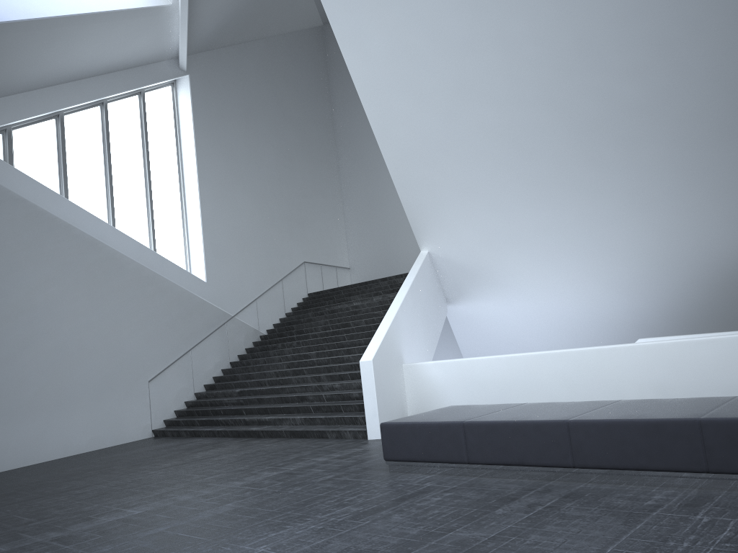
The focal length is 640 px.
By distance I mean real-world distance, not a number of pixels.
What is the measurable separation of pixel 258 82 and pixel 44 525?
17.0 m

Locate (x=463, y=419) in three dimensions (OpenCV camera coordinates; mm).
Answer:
(1010, 1536, 6863)

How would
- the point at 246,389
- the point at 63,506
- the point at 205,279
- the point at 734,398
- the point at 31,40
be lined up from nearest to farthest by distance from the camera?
the point at 734,398 < the point at 63,506 < the point at 31,40 < the point at 246,389 < the point at 205,279

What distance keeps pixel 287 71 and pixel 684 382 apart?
1809 centimetres

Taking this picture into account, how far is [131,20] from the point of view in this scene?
13.9 meters

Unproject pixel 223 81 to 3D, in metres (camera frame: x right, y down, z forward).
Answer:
(-4.38, -5.90, 19.26)

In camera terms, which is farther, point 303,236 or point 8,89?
point 303,236

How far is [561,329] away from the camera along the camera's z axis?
15.8 m

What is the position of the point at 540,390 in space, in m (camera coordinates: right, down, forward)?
(2.73, 1.82, 10.20)

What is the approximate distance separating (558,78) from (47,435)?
11.3 metres

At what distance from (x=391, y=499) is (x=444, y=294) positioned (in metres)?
11.5

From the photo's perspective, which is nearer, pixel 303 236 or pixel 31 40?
pixel 31 40

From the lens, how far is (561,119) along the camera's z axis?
34.9ft

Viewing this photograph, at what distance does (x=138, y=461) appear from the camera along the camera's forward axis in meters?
10.7

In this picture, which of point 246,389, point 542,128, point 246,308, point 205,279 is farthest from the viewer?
point 246,308

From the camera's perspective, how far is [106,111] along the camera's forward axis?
50.9 ft

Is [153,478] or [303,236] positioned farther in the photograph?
[303,236]

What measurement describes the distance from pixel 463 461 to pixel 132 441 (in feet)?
32.1

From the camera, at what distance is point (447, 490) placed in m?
6.13

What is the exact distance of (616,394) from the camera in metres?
9.40

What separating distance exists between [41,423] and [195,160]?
26.8 feet

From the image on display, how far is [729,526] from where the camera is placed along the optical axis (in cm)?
422

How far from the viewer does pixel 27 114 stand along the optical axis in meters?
12.9
